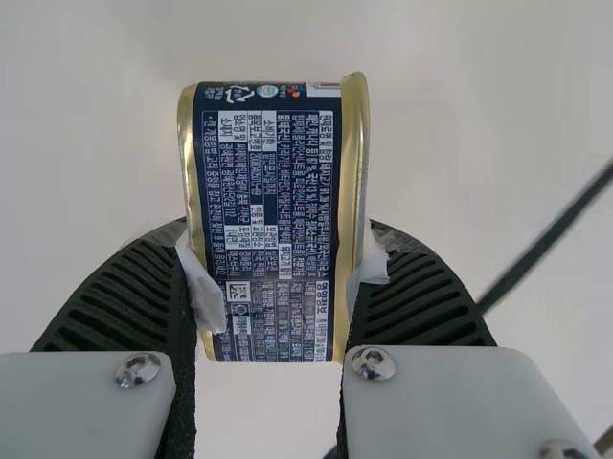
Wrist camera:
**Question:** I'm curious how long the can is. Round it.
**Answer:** 3 inches or so.

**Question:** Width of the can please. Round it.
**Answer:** It measures about 2 inches.

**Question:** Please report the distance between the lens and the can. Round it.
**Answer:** 4 inches or so.

